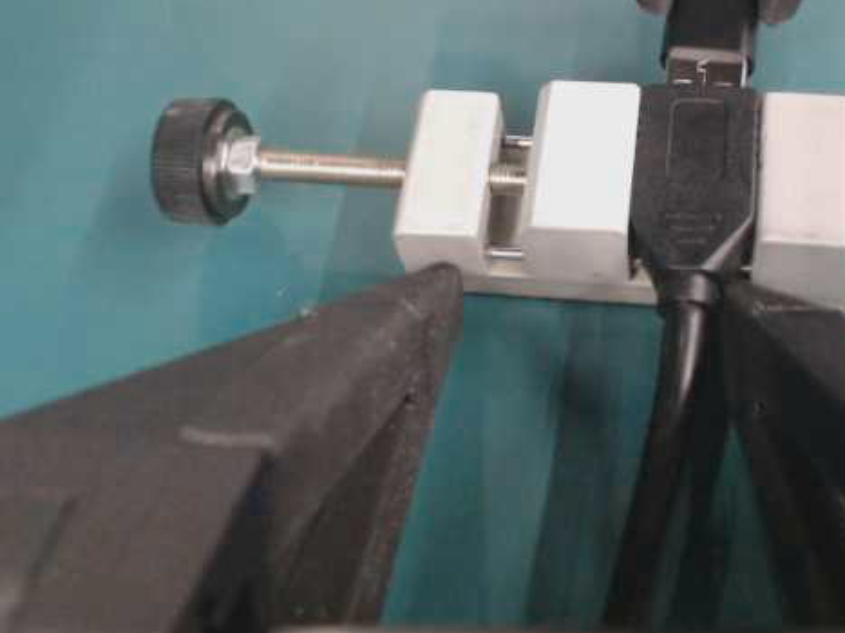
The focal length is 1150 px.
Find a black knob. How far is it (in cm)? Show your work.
Position in the image: (194, 127)
Edges: (195, 221), (205, 100)
Size in pixels = sqrt((205 - 195)^2 + (221 - 100)^2) = 121 px
True size: about 1.5 cm
Depth = focal length * true size / size in pixels = 1150 * 1.5 / 121 = 14.3 cm
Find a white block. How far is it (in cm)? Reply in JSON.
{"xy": [809, 254], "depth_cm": 14.9}
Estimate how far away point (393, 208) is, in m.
0.166
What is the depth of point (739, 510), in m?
0.152
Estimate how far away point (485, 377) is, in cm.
15.2
